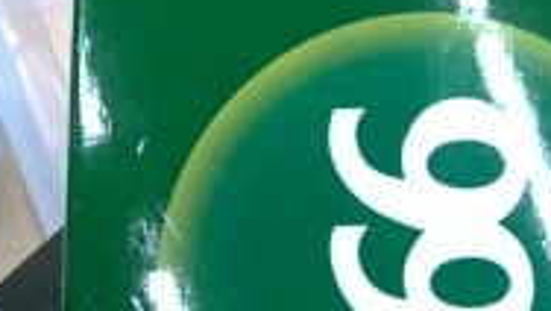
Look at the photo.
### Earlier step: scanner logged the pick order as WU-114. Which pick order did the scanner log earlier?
The scanner logged pick order WU-114.

### Tell me the distance from the viewpoint to the green box at <426, 206>. No need to be exact. Reply in plain English.
The green box at <426, 206> appears at a camera distance of 0.07 metres.

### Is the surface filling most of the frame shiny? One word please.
Yes

### Estimate the camera's range to the surface at <473, 95>. No need to be exact. Reply in plain English.
The surface at <473, 95> has a depth from the camera of 0.07 metres.

### For the log: distance between the surface at <168, 30> and the surface at <268, 54>? No need to be exact. Reply in plain English.
Taking depth into account, the surface at <168, 30> and the surface at <268, 54> are 0.01 metres apart.

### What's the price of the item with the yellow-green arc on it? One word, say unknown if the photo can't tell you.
Unknown

### Length of the straight line joining the green box at <426, 206> and the surface at <177, 101>? No need to be exact. Reply in plain English.
The distance separating the green box at <426, 206> and the surface at <177, 101> is roughly 0.03 metres.

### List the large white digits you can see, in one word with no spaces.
66

